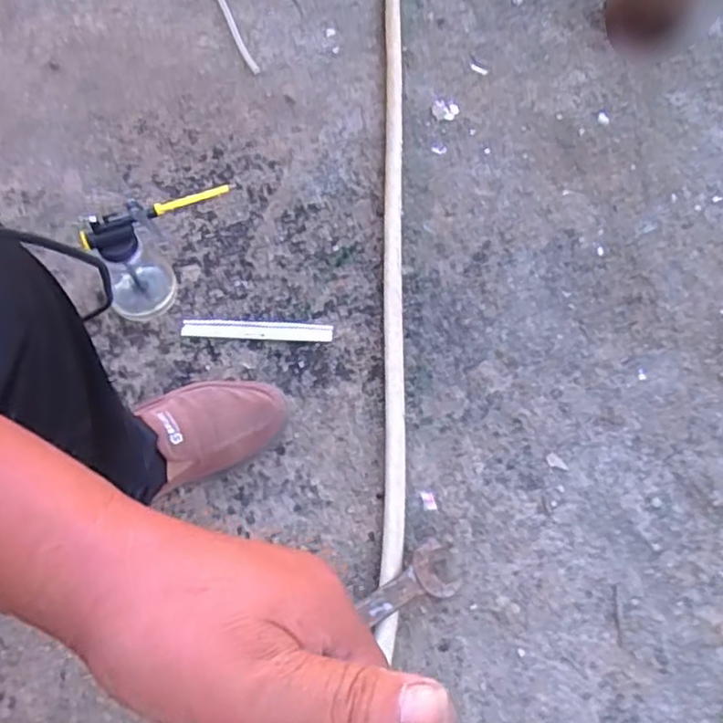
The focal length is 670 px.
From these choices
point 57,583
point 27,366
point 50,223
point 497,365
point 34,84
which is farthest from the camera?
point 34,84

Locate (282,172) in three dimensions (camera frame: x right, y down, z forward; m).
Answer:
(-0.103, -0.247, 0.879)

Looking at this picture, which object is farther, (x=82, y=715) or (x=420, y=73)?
(x=420, y=73)

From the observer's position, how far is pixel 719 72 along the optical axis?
2.843ft

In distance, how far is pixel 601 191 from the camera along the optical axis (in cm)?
83.1

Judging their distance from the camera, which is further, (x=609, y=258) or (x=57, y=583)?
(x=609, y=258)

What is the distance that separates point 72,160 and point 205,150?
7.27 inches

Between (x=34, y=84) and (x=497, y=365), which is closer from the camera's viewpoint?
(x=497, y=365)

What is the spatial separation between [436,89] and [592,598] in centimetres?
65.0

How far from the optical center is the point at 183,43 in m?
0.968

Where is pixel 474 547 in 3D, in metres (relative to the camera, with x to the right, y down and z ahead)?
(0.116, 0.191, 0.693)

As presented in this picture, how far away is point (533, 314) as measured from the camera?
0.785 metres

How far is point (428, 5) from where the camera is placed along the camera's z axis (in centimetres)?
94.4

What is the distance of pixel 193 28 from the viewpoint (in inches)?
38.29

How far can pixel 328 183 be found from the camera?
865mm

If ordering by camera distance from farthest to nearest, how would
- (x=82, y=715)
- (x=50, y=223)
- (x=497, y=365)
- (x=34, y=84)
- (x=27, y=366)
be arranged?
1. (x=34, y=84)
2. (x=50, y=223)
3. (x=497, y=365)
4. (x=82, y=715)
5. (x=27, y=366)

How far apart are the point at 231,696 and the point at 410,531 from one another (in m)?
0.519

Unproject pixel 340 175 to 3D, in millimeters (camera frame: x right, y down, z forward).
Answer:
(-26, -240, 868)

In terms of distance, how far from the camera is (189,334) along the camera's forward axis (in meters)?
0.801

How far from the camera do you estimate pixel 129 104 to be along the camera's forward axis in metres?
0.943

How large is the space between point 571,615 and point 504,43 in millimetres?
729

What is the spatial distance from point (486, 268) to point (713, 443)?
31.4 cm

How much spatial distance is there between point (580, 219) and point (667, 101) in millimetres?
207
